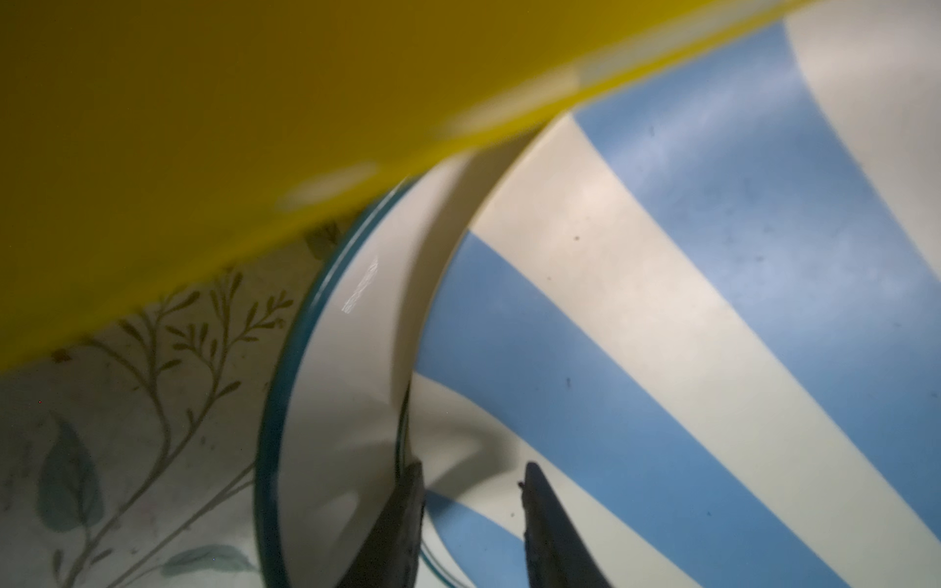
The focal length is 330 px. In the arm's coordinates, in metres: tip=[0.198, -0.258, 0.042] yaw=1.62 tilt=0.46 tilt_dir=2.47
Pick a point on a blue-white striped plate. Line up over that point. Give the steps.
Blue-white striped plate: pixel (681, 337)
Spot straight below the gripper: (463, 475)
Gap right in the image ≈ 0.050 m
Gap up in the image ≈ 0.042 m
Image right, in the arm's axes = (cos(yaw), sin(yaw)) = (cos(1.62), sin(1.62)) = (-0.049, 0.999)
Image up, in the arm's axes = (-sin(yaw), cos(yaw)) = (-0.999, -0.049)
Move = gap right × image right + gap up × image up = 0.050 × (-0.049, 0.999) + 0.042 × (-0.999, -0.049) = (-0.044, 0.048) m
Target = tip + move = (0.198, -0.258) + (-0.044, 0.048) = (0.154, -0.210) m
Distance to move = √((-0.044)² + 0.048²) = 0.065 m
Lined up already (within 0.02 m)? 0.065 ≥ 0.02, so no
